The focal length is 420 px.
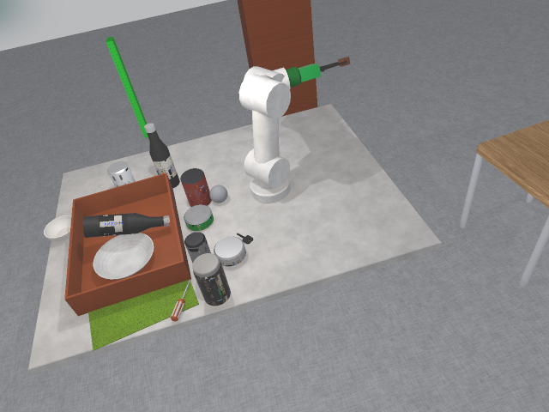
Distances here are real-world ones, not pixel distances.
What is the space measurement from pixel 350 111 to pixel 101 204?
1.978m

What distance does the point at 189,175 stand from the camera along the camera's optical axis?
4.183ft

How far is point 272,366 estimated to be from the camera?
1.621 meters

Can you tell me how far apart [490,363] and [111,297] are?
1323 mm

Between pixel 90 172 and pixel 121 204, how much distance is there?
277 millimetres

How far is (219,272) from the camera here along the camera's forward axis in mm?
982

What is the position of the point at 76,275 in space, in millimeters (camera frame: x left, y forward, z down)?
(537, 1140, 187)

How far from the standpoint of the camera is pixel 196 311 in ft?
3.430

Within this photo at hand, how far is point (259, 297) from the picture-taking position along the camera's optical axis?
1.051 metres

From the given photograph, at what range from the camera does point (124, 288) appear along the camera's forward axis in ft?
3.507

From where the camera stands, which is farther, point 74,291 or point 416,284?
point 416,284

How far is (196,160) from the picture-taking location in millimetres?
1518

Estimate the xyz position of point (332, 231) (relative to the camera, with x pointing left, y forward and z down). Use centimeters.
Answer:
(-16.3, 118.2, 7.1)

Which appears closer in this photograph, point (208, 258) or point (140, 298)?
point (208, 258)

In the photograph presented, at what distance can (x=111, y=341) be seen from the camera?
1.012m

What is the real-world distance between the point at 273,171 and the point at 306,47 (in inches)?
47.55

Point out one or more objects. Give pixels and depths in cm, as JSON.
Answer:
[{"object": "bottle", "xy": [121, 224], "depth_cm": 117.6}, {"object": "screwdriver", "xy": [178, 306], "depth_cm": 103.5}, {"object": "can", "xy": [198, 217], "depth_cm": 124.3}]

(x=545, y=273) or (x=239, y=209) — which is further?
(x=545, y=273)
